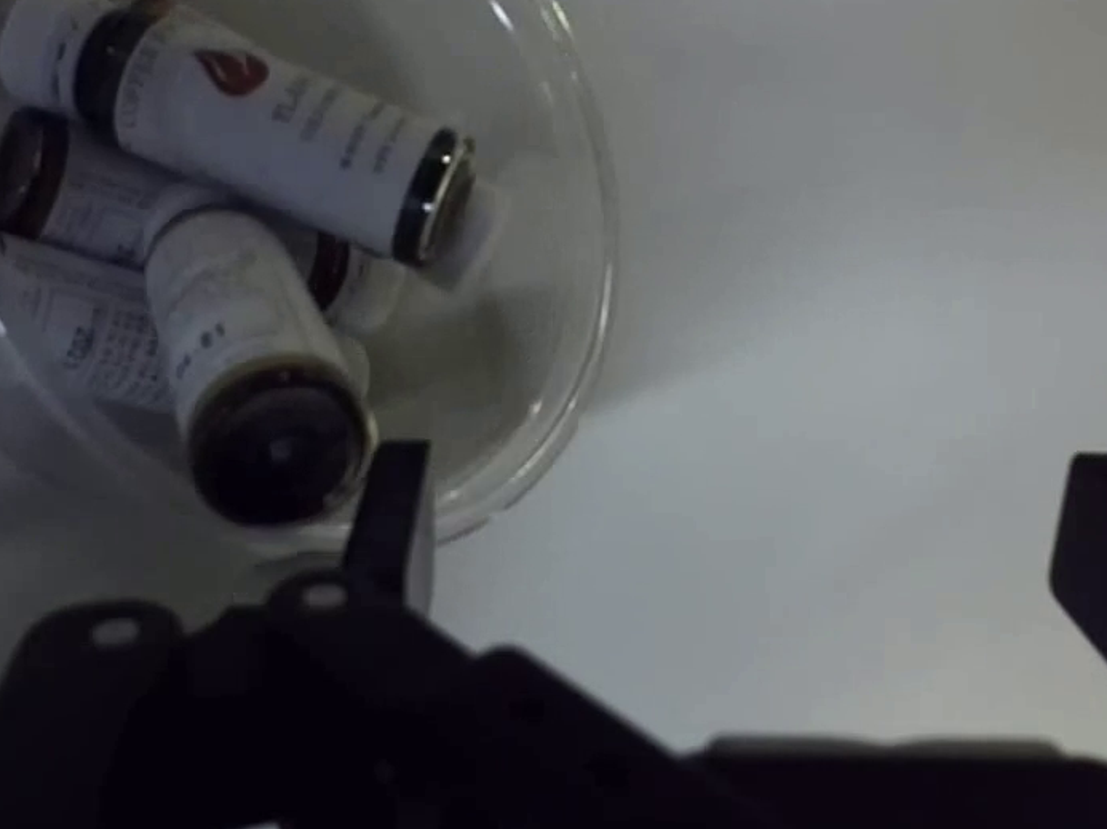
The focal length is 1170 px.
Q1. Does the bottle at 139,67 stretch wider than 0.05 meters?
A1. No.

